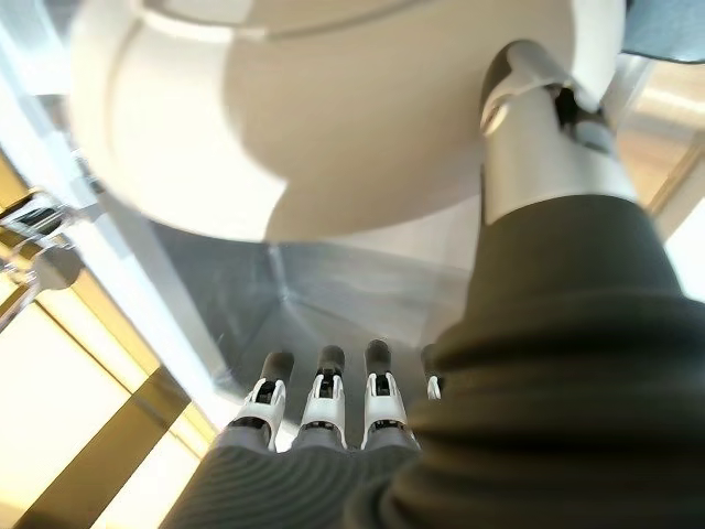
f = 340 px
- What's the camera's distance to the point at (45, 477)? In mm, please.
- approximately 504 mm
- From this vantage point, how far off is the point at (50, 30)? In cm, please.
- approximately 22.7 cm
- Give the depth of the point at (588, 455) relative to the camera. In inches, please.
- approximately 1.7 in
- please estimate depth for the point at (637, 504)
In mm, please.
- approximately 39 mm
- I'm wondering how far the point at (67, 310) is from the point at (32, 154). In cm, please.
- approximately 24.1 cm
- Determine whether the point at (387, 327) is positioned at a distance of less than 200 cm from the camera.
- yes
